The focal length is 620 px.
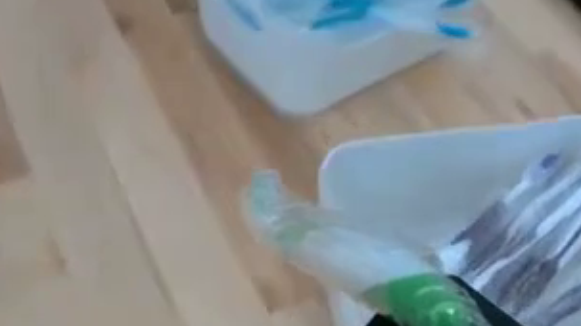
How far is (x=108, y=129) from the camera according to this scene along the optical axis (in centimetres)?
42.8

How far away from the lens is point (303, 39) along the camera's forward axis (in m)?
0.385

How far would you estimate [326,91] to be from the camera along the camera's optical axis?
17.22 inches

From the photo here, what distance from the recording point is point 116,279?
0.359m

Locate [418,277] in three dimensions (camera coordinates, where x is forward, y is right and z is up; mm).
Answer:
(100, 21, -19)

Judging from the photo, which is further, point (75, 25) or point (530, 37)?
point (530, 37)

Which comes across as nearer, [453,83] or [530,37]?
[453,83]

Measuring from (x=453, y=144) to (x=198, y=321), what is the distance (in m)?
0.171

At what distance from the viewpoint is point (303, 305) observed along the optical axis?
13.99 inches

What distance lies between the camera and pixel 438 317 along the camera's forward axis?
8.3 cm

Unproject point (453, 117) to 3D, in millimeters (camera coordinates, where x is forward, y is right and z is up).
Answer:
(465, 125, 34)

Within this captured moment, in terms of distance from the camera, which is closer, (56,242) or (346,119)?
(56,242)

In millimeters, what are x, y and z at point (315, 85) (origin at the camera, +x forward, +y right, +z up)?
(425, 18, 52)

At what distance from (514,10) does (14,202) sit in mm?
441

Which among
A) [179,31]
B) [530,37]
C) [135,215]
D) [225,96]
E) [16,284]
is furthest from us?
[530,37]

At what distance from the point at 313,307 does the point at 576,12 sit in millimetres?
409

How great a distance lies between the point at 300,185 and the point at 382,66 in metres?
0.118

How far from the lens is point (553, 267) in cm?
31.8

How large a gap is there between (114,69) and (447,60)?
25.8 centimetres

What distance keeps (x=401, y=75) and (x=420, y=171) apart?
0.156 metres

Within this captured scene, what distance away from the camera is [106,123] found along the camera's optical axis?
431mm

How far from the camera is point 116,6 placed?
508 millimetres

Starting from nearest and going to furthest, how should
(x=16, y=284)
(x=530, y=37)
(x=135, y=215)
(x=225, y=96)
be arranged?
(x=16, y=284), (x=135, y=215), (x=225, y=96), (x=530, y=37)
